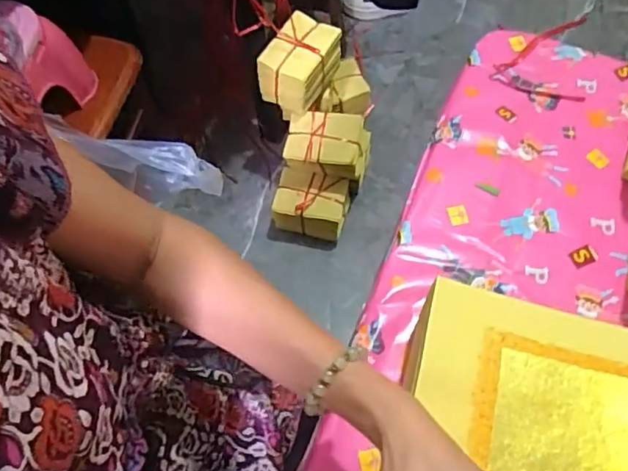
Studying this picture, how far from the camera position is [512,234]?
0.54 m

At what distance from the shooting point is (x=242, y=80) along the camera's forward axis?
148.5 centimetres

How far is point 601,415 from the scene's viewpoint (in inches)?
15.25

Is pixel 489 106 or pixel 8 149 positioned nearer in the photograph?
pixel 8 149

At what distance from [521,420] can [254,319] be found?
202 mm

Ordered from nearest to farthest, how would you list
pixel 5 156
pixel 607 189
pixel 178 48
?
pixel 5 156, pixel 607 189, pixel 178 48

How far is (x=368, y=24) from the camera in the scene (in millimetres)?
1696

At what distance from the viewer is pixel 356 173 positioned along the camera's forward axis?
1252mm

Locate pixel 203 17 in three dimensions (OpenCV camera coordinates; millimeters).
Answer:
(-280, -563, 1455)

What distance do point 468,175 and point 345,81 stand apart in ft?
3.07

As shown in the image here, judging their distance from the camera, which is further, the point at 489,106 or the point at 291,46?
the point at 291,46

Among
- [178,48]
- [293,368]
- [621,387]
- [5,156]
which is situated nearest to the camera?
[5,156]

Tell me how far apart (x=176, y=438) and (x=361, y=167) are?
2.903 feet

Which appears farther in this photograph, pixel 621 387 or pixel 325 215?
pixel 325 215

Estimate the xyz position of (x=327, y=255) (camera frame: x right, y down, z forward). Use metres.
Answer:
(0.037, 0.048, 1.357)

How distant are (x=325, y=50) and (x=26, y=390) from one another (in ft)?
3.39

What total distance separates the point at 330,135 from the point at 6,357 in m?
1.02

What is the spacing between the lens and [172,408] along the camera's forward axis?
50.1 cm

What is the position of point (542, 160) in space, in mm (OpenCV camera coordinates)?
(241, -79, 573)

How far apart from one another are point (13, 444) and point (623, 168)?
22.49 inches

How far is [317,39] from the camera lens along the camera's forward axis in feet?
3.85

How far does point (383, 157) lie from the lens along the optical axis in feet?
4.78

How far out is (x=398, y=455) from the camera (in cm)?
30.2
